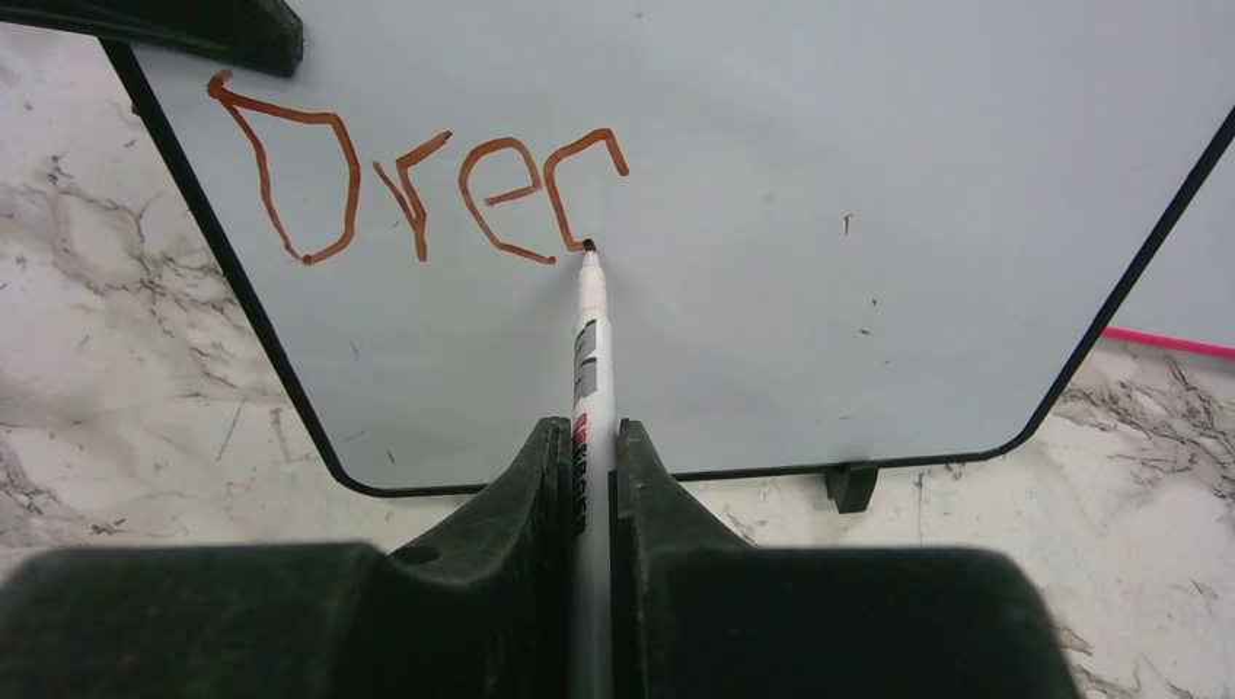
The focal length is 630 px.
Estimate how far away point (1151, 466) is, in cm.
31.4
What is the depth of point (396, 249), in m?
0.197
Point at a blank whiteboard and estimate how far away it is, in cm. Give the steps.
Position in the image: (873, 192)
Edge pixels: (216, 246), (1141, 246)
Apparent size = 1141 - 216 = 925 px
Actual size ~ 30.4 cm
Depth = focal length * actual size / apparent size = 630 * 30.4 / 925 = 20.7 cm
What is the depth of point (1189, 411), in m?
0.321
